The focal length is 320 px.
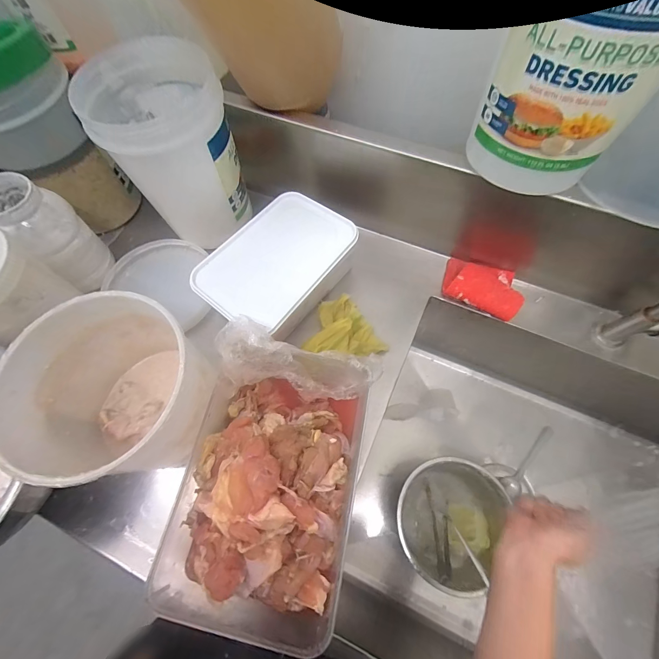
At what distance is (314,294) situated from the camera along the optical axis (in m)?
0.452

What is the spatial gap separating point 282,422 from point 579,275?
538mm

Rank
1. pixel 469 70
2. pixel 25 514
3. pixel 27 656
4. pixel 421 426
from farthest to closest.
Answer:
1. pixel 27 656
2. pixel 421 426
3. pixel 469 70
4. pixel 25 514

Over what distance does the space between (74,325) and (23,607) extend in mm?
1305

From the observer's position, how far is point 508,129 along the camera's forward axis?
0.319 m

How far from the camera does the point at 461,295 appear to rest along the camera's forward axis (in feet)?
1.545

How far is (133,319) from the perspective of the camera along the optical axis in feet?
1.190

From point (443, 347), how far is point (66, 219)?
2.073 feet

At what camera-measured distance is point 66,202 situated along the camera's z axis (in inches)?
17.25

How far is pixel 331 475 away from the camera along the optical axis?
326mm

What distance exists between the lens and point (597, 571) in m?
0.505

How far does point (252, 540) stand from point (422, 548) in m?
0.347

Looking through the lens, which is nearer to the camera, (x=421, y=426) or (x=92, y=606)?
(x=421, y=426)

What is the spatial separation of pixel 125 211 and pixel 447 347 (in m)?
0.628

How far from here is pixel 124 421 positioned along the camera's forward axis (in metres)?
0.383

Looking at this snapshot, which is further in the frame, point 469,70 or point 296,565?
point 469,70

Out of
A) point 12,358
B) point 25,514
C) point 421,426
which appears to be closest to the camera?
point 12,358

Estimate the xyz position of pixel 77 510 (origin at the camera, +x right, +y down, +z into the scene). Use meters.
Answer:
(-0.303, 0.217, 0.383)

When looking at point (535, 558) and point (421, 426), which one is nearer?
point (535, 558)

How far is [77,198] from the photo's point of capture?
463 mm

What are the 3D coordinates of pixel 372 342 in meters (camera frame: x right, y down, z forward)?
(0.062, 0.018, 0.463)

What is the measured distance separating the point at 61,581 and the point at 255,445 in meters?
1.257

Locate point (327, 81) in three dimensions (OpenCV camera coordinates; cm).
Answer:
(-0.3, -33.1, 42.7)
